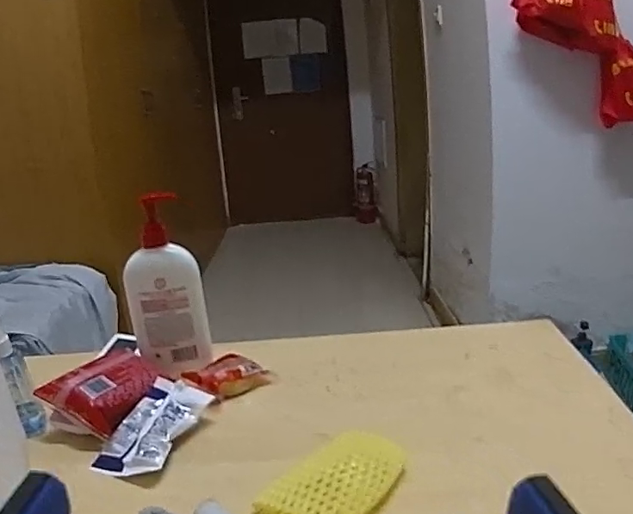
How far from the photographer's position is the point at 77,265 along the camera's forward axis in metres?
1.718

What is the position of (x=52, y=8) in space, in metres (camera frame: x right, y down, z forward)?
(-0.856, -0.864, 1.468)

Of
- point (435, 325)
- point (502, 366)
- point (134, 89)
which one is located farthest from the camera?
point (435, 325)

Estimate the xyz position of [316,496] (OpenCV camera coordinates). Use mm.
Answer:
(1, 162, 333)

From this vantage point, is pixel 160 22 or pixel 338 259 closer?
pixel 160 22

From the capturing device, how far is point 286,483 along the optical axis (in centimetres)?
35.0

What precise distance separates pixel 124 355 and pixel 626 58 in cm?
163.6

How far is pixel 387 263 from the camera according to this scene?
318.8 centimetres

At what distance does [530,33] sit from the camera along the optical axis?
140.4cm

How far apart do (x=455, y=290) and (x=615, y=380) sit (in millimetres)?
745

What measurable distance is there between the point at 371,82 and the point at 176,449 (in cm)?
383.9

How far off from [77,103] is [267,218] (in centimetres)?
276.8

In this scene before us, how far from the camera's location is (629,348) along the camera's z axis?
1.641m

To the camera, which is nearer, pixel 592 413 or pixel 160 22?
pixel 592 413

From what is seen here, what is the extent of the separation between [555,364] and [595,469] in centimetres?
17.7

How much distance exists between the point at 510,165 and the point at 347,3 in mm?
2829

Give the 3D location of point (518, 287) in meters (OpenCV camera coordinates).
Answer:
(0.679, 0.088, 1.689)

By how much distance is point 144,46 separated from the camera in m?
2.206

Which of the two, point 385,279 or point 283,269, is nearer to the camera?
point 385,279

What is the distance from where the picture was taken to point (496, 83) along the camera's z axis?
1.492 meters

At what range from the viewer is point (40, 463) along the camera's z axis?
16.08 inches

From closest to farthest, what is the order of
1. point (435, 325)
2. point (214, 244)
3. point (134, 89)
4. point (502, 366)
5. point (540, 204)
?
point (502, 366) → point (540, 204) → point (134, 89) → point (435, 325) → point (214, 244)

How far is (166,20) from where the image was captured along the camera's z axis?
2.628m
